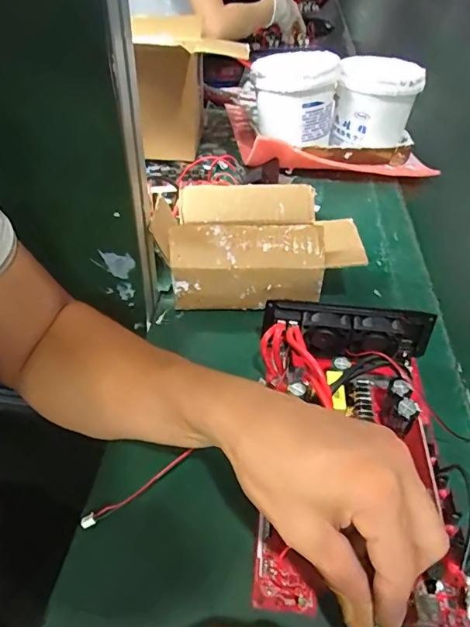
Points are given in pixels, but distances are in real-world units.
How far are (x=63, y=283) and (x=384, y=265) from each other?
33.9 cm

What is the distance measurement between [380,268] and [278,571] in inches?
13.30

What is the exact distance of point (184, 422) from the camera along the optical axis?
0.876ft

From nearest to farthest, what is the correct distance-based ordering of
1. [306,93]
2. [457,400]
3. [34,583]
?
[457,400]
[34,583]
[306,93]

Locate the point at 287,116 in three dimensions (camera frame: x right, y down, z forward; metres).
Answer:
(0.073, -0.276, 0.622)

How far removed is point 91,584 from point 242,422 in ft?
0.479

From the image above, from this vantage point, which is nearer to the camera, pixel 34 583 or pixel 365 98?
pixel 34 583

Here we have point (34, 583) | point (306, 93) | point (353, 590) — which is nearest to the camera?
point (353, 590)

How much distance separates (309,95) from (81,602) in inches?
23.71

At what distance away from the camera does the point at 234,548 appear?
294mm

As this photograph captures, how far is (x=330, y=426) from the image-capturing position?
23.0 centimetres

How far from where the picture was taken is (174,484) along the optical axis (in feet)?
1.038

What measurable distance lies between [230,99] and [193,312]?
495mm

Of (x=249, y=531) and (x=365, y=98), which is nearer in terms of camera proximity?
(x=249, y=531)

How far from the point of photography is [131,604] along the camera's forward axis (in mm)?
270

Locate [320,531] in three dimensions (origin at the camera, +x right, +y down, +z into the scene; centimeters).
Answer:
(4.0, 10.3, 21.0)

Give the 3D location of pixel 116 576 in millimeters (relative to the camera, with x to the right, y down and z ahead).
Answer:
(-74, 165, 278)

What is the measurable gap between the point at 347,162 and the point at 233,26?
781 mm

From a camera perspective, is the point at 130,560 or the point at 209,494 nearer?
the point at 130,560

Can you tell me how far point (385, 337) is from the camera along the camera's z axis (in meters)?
0.363

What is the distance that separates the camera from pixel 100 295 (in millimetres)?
391

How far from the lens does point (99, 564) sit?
28.0cm

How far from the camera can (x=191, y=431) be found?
10.55 inches
